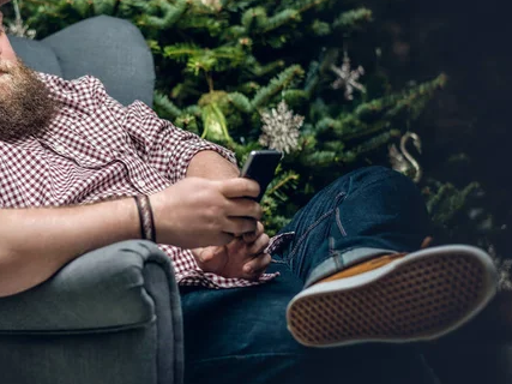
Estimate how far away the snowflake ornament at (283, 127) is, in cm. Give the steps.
Edges: (282, 100), (282, 153)
Actual size ~ 15.9 cm
Size in the image = 153 - 100 = 53 px
Focal length ~ 680 px
Distance = focal length * actual size / size in the image = 680 * 15.9 / 53 = 204.0 cm
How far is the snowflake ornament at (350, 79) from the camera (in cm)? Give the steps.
Edges: (332, 64), (364, 93)
Actual size ~ 14.8 cm
Size in the image = sqrt((364 - 332)**2 + (93 - 64)**2) = 43 px
Distance = focal length * actual size / size in the image = 680 * 14.8 / 43 = 234.0 cm
